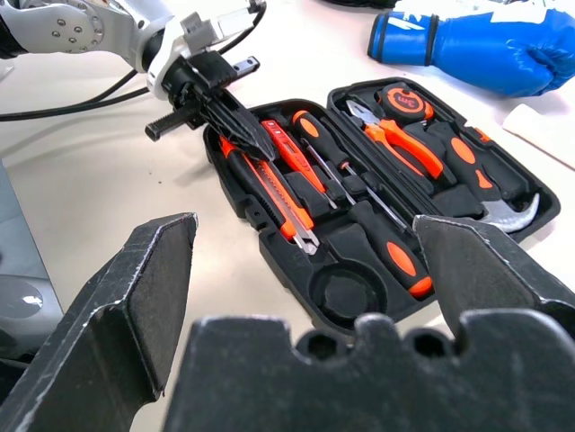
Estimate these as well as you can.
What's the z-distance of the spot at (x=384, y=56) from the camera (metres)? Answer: 0.491 m
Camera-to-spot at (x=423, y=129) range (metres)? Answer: 0.398 m
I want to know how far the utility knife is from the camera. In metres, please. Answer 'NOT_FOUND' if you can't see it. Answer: 0.305 m
